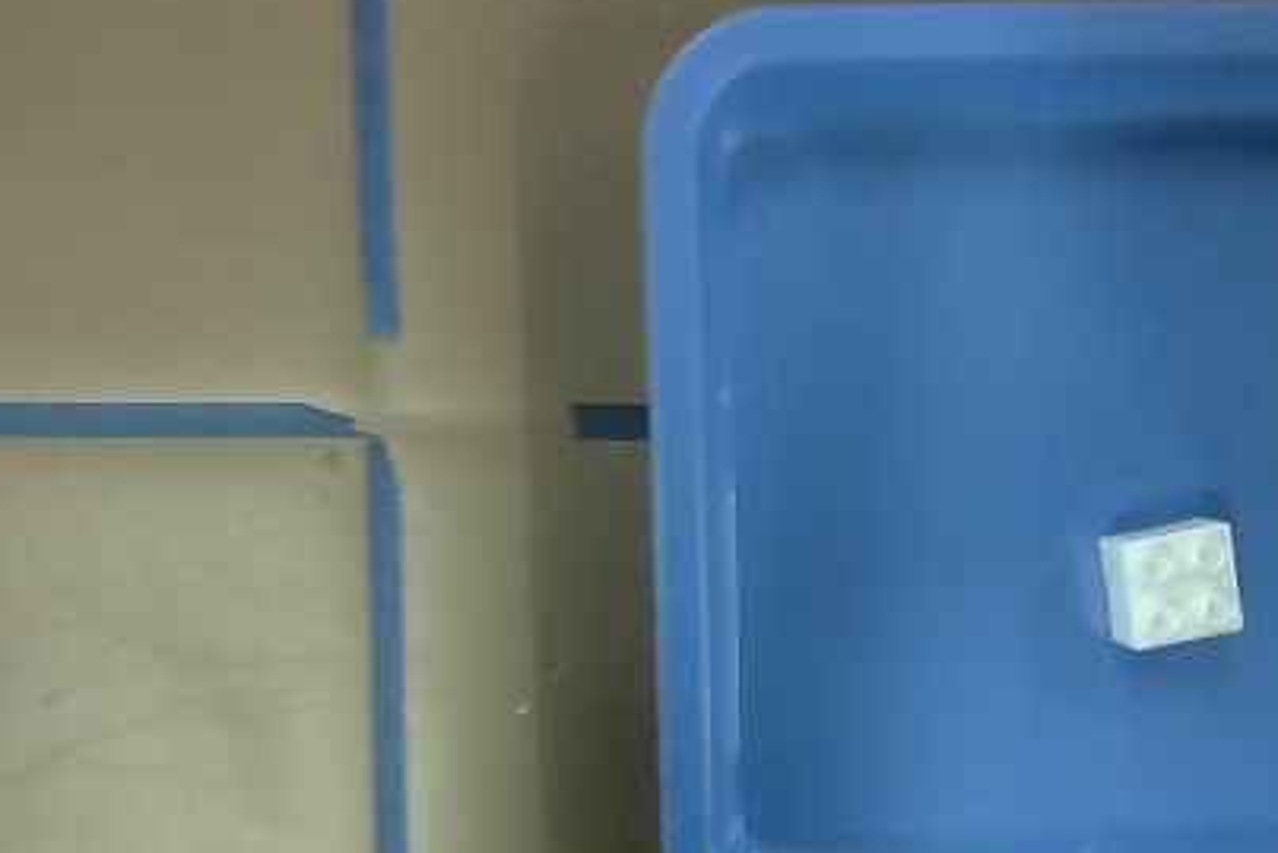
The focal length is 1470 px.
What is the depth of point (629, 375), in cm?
43.5
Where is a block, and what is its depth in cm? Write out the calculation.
Pixel: (1168, 575)
Edge pixels: (1109, 592), (1234, 575)
Apparent span = sqrt((1234 - 1109)**2 + (592 - 575)**2) = 126 px
Real span ~ 3.6 cm
Depth = focal length * real span / apparent span = 1470 * 3.6 / 126 = 42.0 cm
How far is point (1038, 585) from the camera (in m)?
0.446
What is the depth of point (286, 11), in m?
0.416
